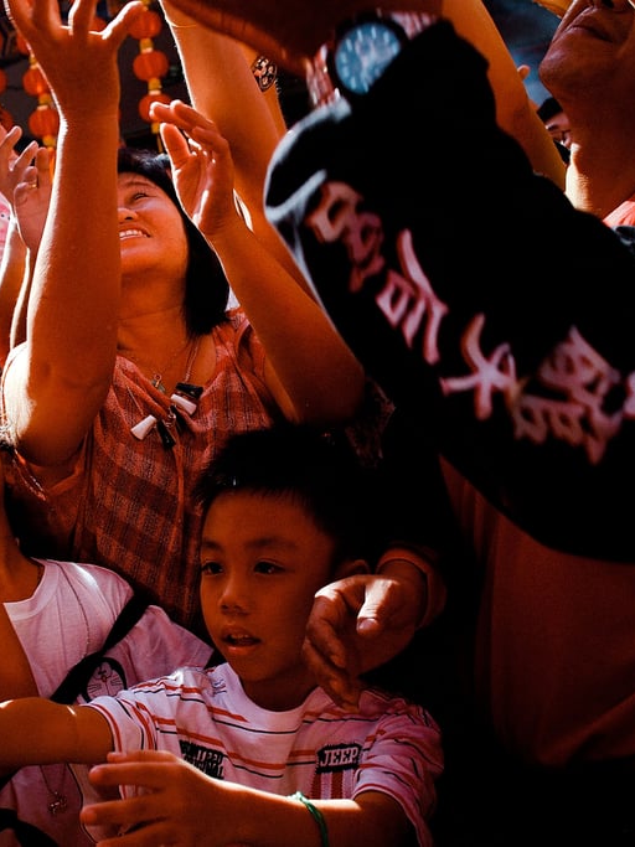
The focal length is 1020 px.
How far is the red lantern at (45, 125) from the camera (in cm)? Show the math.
Edges: (49, 100), (49, 146)
Actual size ≈ 21.9 cm
Size in pixels = 146 − 100 = 46 px
Distance = focal length × actual size ÷ size in pixels = 1020 × 21.9 ÷ 46 = 485.6 cm
